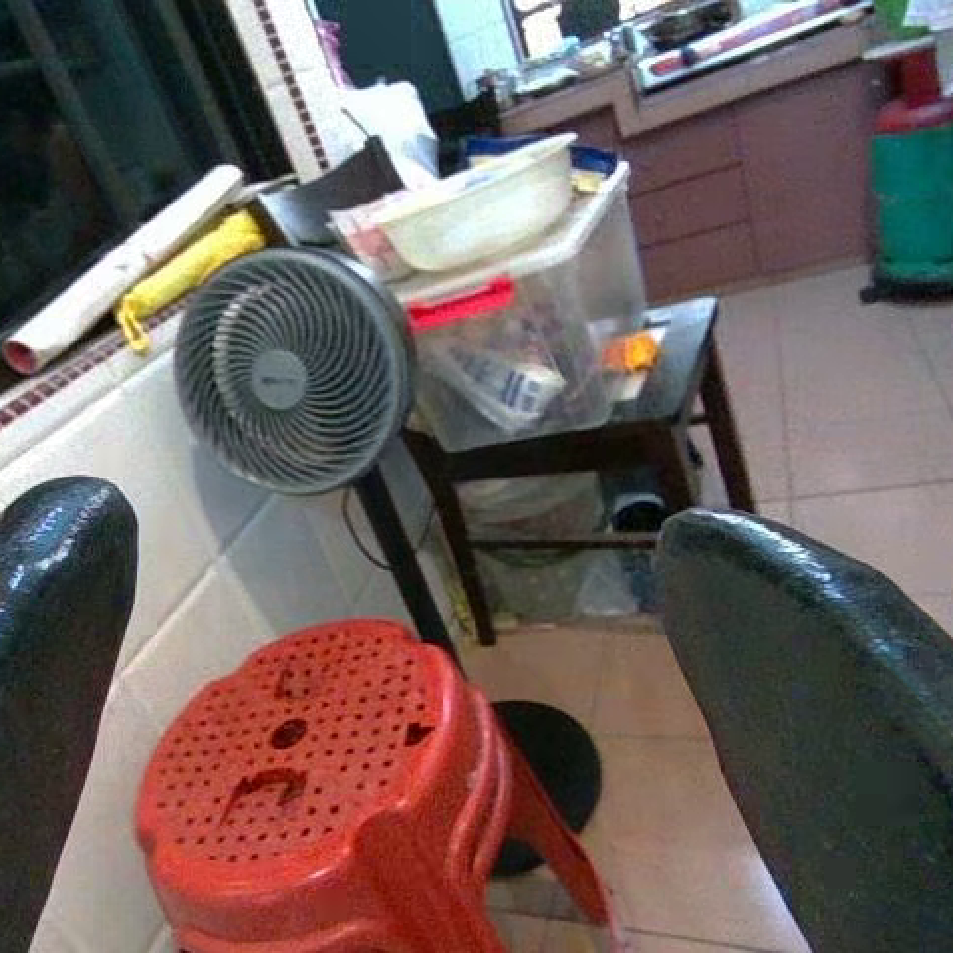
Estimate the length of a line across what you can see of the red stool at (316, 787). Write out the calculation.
Real size ~ 35.4 cm
Edges: (141, 787), (539, 787)
Size in pixels = 539 - 141 = 398 px
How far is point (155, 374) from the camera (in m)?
0.901
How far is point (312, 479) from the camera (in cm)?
81.3
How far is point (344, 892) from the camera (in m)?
0.557
